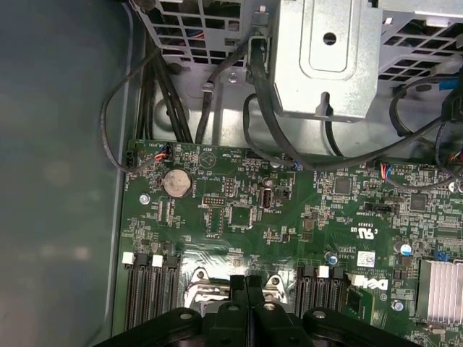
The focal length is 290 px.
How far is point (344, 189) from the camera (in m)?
0.214
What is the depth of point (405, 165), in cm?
21.4
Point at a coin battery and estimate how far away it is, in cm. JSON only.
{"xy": [177, 183], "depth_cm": 20.7}
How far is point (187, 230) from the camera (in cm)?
21.3
